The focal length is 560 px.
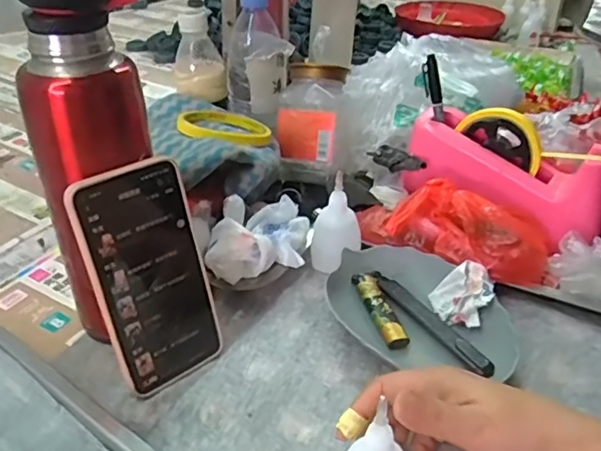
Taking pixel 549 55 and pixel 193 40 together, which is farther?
pixel 549 55

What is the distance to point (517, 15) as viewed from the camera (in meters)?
1.162

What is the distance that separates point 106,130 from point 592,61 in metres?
0.962

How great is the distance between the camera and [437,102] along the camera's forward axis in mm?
562

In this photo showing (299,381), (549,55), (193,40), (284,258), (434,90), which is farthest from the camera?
(549,55)

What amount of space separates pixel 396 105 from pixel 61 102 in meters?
0.385

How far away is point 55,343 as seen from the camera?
1.490 feet

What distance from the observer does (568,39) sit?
1.120 meters

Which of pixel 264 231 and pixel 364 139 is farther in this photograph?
pixel 364 139

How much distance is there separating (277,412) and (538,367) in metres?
0.201

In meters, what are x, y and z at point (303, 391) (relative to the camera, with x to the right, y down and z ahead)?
(0.002, 0.123, 0.414)

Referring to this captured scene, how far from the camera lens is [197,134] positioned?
53.7 centimetres

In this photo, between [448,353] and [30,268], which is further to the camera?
[30,268]

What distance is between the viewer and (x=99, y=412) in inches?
14.67

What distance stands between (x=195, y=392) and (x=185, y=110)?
0.318 meters

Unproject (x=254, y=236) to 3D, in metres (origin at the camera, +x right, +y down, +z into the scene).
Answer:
(-0.039, 0.009, 0.471)

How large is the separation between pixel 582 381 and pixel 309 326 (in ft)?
0.697

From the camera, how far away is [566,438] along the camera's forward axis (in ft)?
0.957

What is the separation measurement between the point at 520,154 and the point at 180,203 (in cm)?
33.9

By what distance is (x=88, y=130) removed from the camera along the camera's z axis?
1.194 feet

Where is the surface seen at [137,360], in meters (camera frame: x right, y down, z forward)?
(-0.115, 0.095, 0.396)

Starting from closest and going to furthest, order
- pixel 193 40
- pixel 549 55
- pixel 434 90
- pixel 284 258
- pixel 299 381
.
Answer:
pixel 299 381
pixel 284 258
pixel 434 90
pixel 193 40
pixel 549 55

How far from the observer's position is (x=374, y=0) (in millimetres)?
1497
